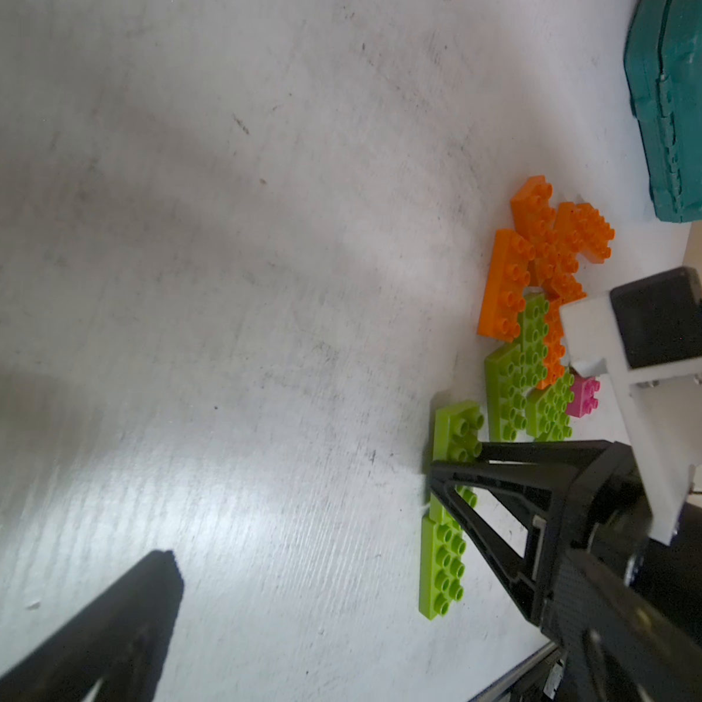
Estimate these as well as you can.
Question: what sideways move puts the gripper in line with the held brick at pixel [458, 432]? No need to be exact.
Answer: 2 inches right

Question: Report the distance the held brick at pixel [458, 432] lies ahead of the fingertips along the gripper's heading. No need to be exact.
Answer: About 5 inches

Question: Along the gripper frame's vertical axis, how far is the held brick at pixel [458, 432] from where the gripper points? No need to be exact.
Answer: 2 inches down

